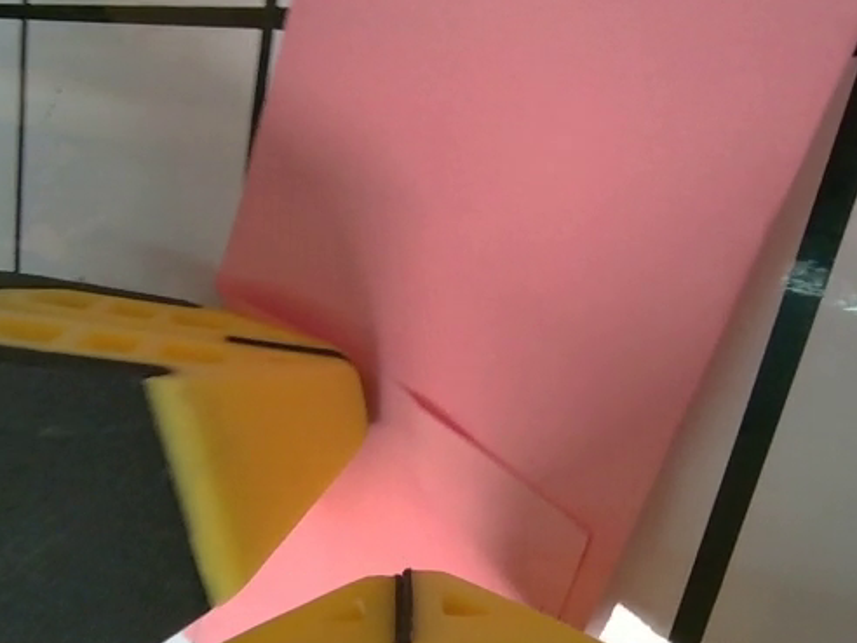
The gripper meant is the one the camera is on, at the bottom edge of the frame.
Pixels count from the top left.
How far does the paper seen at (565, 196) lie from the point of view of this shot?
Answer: I'd estimate 9.7 cm.
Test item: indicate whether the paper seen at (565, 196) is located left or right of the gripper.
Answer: Going by the photo, right.
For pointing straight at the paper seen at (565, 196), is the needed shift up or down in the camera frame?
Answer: Up.
